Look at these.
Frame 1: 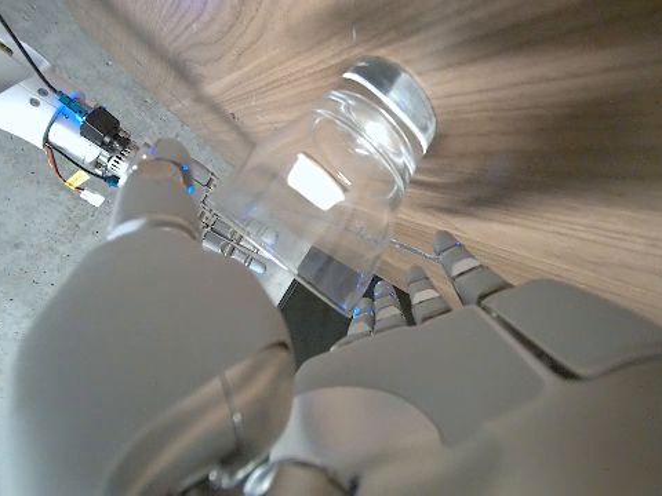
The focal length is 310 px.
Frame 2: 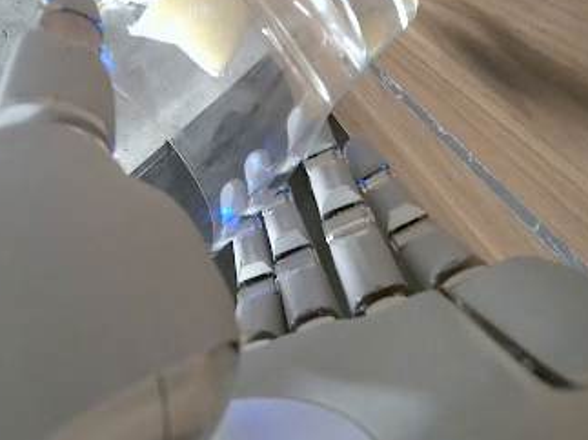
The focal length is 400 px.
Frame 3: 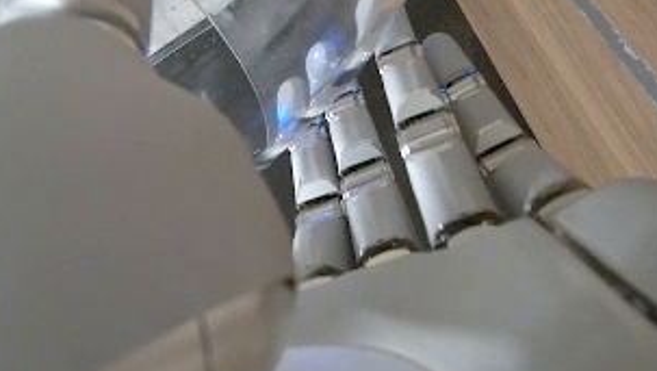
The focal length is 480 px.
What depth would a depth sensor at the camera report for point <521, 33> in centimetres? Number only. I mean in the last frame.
43.6
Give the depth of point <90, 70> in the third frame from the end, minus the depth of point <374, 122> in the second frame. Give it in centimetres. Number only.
22.1
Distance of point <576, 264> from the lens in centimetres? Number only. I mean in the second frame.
24.6
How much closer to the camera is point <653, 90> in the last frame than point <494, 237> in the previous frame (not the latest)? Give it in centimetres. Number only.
8.4
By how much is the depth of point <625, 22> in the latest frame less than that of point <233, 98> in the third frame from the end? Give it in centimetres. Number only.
11.5
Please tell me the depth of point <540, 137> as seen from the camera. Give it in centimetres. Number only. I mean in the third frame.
50.9
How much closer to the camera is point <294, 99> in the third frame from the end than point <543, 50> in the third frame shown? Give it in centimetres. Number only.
13.3
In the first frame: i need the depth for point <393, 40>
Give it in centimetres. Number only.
14.3
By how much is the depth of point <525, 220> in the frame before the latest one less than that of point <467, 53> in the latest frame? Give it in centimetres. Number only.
35.0
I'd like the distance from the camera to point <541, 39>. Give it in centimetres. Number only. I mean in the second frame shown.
17.5
